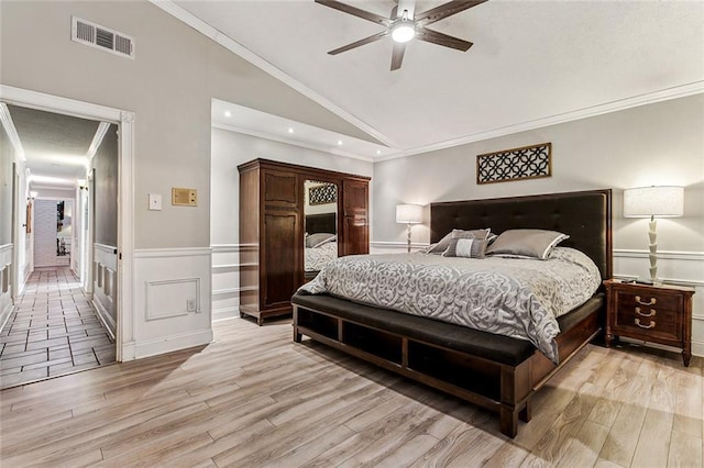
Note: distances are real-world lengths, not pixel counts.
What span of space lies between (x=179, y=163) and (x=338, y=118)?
6.87ft

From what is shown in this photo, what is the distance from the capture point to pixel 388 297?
2.58 metres

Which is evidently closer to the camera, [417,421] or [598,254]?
[417,421]

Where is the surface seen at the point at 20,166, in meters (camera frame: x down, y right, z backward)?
(-1.12, -5.49, -5.53)

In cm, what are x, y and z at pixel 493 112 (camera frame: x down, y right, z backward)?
(-141, 164, -388)

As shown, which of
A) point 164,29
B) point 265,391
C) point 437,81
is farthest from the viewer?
point 437,81

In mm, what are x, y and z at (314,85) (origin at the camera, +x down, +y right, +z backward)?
(-1749, -445, -3922)

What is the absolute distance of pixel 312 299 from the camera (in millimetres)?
3066

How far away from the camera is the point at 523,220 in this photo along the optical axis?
3902 mm

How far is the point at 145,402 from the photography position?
2086 millimetres

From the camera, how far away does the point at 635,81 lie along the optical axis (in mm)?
3039

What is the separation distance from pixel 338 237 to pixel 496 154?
2339 millimetres

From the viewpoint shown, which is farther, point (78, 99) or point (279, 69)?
point (279, 69)

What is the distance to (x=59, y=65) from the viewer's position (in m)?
2.49

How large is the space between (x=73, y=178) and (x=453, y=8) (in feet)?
31.3

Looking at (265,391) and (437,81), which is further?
(437,81)

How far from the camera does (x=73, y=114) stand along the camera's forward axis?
2.57 meters

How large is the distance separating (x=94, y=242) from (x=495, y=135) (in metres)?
5.94

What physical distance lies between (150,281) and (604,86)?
4513 millimetres

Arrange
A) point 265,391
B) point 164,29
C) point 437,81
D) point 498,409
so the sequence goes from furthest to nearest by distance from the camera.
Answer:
point 437,81
point 164,29
point 265,391
point 498,409

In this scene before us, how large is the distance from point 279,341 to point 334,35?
2932 millimetres

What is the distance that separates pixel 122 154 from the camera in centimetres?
276

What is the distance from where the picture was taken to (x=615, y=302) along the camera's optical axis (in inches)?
121
